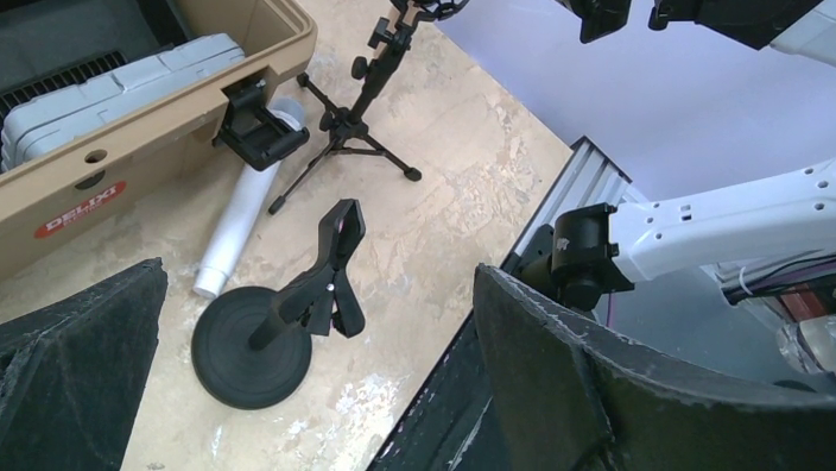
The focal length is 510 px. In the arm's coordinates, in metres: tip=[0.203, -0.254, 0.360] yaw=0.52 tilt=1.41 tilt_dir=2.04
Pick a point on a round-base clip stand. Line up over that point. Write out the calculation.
Round-base clip stand: pixel (249, 384)
Going straight down, the gripper lands at: (199, 426)
Error right in the picture ≈ 0.037 m
Error up in the picture ≈ 0.034 m
Picture right, in the arm's axes = (cos(yaw), sin(yaw)) = (cos(0.52), sin(0.52)) = (0.868, 0.497)
Picture up, in the arm's axes = (-sin(yaw), cos(yaw)) = (-0.497, 0.868)
Move = error right * picture right + error up * picture up = 0.037 * (0.868, 0.497) + 0.034 * (-0.497, 0.868) = (0.015, 0.048) m
Goal = tip + move = (0.203, -0.254) + (0.015, 0.048) = (0.218, -0.206) m
Distance to move = sqrt(0.015^2 + 0.048^2) = 0.050 m
Lined up before the move (within 0.02 m)? 0.050 >= 0.02, so no
